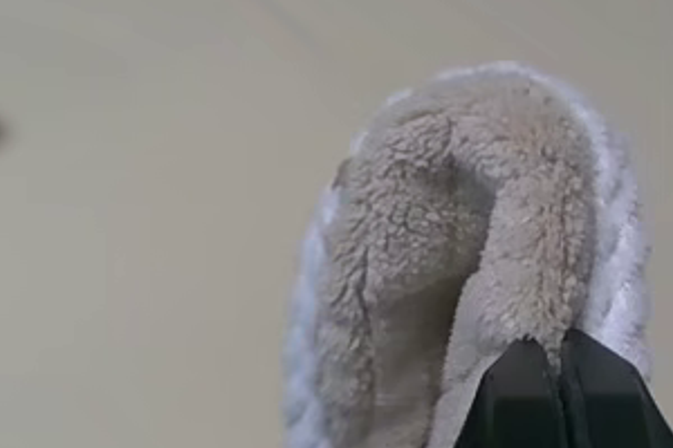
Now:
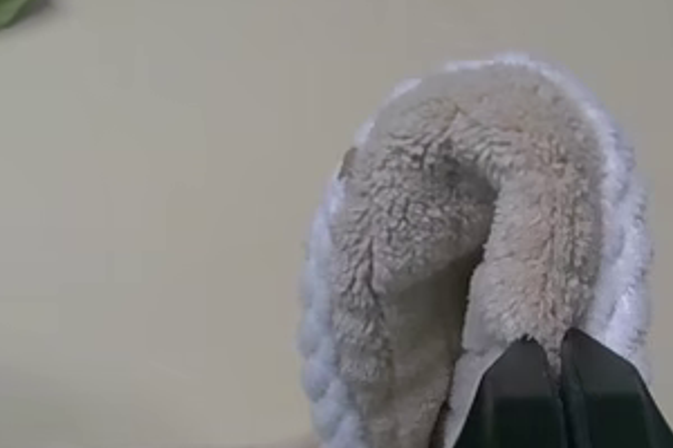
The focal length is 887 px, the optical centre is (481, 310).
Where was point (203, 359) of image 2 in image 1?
out of view
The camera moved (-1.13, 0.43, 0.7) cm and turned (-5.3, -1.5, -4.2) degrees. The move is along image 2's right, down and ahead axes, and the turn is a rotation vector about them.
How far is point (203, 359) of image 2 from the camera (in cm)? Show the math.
Same point in image 1: out of view, so can't triangulate
Depth ~ 32.5 cm
